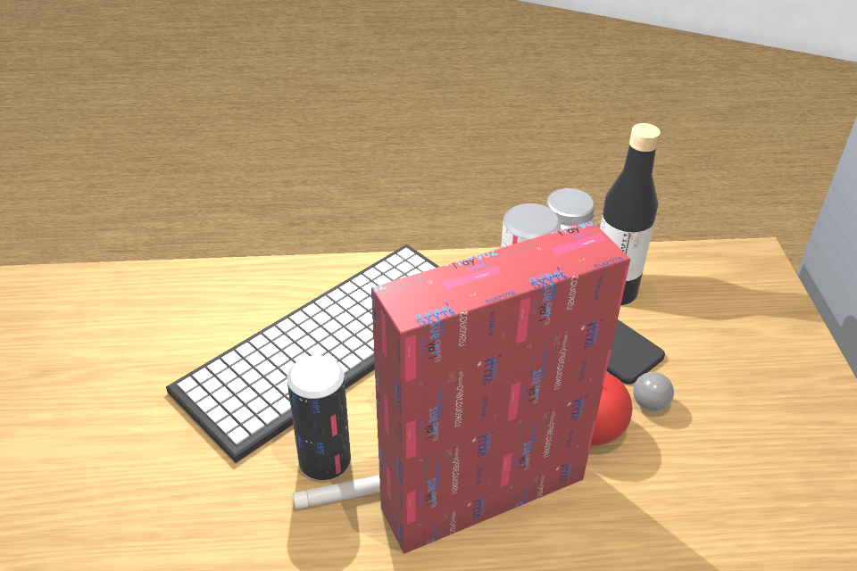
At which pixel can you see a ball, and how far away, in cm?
[653, 392], 93.3 cm

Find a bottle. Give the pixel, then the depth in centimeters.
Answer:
[634,205], 98.9 centimeters

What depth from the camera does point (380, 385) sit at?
728mm

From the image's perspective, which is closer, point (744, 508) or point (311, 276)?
point (744, 508)

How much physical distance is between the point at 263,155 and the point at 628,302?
1.73 meters

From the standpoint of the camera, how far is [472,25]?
127.77 inches

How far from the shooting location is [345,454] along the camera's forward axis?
879mm

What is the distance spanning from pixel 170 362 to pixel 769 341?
2.286ft

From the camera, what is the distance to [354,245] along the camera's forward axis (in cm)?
229.9

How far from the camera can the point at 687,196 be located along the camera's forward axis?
8.116ft

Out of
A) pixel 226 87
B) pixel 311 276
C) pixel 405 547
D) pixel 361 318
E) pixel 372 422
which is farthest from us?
pixel 226 87

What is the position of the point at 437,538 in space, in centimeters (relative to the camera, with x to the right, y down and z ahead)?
(0.9, 24.0, 83.9)

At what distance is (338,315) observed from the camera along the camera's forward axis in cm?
104.7

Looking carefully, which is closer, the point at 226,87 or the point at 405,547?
the point at 405,547

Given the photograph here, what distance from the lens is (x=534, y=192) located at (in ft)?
8.14

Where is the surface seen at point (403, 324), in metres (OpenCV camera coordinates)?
(-0.018, 0.028, 0.640)

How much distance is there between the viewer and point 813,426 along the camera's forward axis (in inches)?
37.36

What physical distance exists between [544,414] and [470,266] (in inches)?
6.96

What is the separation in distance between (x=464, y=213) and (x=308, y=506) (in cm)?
161.2
